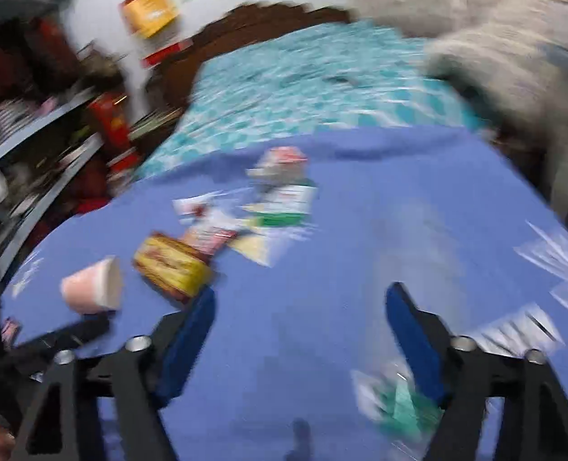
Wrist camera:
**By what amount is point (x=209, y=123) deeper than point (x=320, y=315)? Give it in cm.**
63.9 cm.

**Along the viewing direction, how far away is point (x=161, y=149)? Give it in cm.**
75.4 cm.

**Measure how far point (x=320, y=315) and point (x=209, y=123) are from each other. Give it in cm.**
82.0 cm.

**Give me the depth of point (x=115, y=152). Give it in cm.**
167.2 cm.

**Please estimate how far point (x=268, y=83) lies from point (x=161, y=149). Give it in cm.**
70.1 cm.

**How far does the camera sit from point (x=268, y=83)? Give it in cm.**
119.6 cm.

